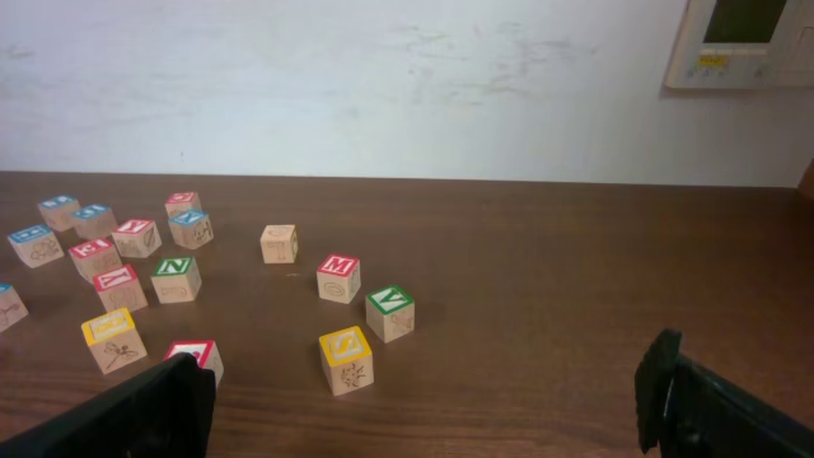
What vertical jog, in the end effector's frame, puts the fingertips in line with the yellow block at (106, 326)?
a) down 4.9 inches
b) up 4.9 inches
a
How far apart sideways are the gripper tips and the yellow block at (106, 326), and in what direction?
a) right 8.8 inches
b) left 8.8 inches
b
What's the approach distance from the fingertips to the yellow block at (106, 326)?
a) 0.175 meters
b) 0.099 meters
a
